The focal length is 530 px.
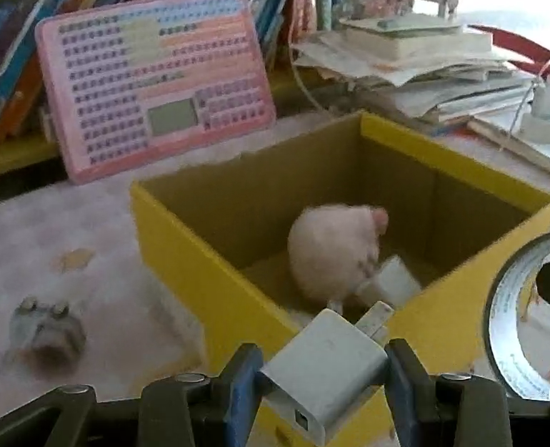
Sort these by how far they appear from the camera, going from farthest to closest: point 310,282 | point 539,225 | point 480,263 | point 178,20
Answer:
point 178,20
point 310,282
point 539,225
point 480,263

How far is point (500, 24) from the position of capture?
1.289m

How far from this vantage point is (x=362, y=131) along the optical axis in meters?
0.501

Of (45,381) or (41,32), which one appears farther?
(41,32)

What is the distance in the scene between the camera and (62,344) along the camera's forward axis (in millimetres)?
365

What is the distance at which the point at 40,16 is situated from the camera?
0.625 meters

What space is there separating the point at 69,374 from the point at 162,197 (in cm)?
15.4

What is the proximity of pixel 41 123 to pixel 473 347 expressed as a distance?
593 mm

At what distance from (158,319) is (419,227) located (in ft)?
0.816

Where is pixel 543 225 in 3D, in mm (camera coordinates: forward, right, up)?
(352, 194, -1)

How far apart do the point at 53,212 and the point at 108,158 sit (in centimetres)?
10.9

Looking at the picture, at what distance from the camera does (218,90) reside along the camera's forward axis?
735mm

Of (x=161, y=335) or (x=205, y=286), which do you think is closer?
(x=205, y=286)

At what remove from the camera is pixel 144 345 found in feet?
1.331

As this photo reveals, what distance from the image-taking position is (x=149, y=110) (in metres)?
0.683

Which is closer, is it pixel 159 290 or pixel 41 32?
pixel 159 290

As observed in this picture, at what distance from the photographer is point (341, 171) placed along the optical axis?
0.507 metres

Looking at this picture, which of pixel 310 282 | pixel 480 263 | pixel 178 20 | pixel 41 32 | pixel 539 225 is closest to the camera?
pixel 480 263

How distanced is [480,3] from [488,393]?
1.556 m

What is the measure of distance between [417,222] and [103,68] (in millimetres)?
440

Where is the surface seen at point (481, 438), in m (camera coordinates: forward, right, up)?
(0.075, 0.032, -0.034)

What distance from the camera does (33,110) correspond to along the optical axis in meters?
0.671

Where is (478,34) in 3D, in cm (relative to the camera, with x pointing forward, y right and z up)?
(78.7, 32.6, 31.0)
